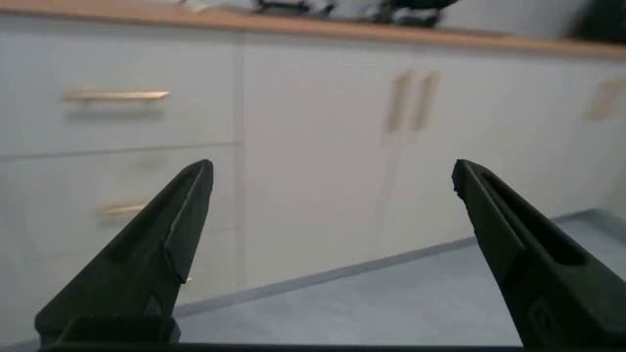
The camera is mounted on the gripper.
What is the depth value of the spot at 401,296? -> 40 inches
Depth estimate for the spot at 375,30, please. -> 25 inches
How far is the spot at 571,198 away from the spot at 375,30? -> 49 inches
Which is farther from the spot the photo was taken from, the spot at 284,186 or the spot at 228,119? -> The spot at 284,186
